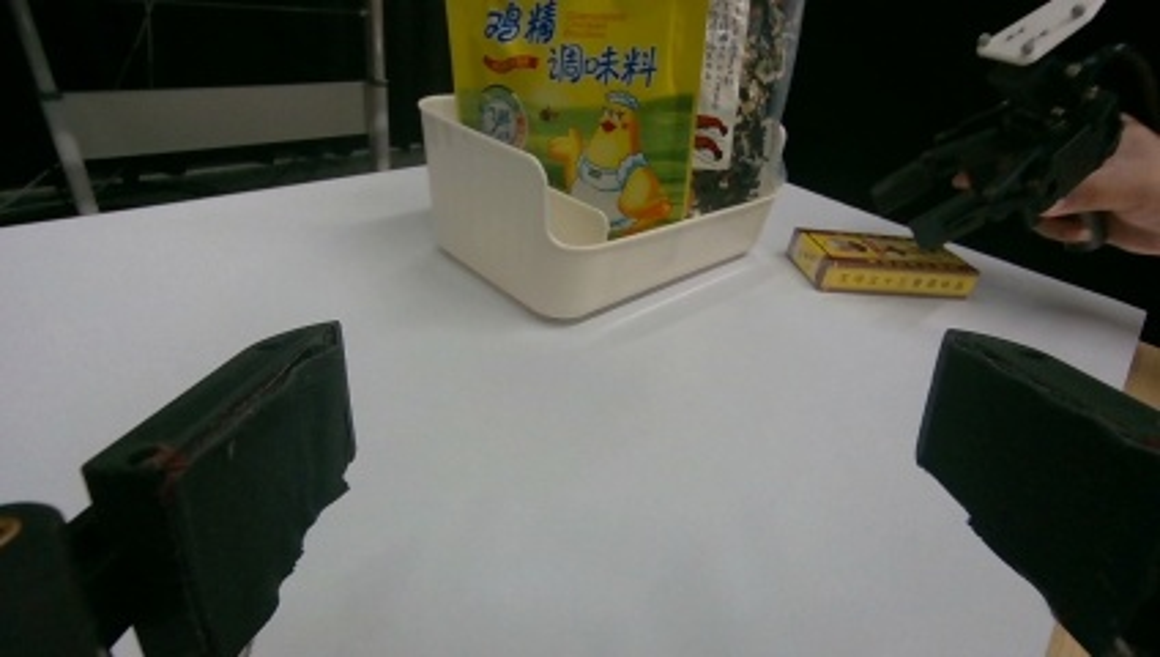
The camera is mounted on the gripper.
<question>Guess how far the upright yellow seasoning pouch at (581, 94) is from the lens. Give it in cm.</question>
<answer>About 32.4 cm</answer>
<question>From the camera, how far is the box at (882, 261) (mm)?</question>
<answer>About 417 mm</answer>
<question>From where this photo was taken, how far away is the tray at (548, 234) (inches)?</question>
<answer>About 11.6 in</answer>
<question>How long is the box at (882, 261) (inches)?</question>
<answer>About 5.3 in</answer>
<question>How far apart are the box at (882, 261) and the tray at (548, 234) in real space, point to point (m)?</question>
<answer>About 0.259 m</answer>
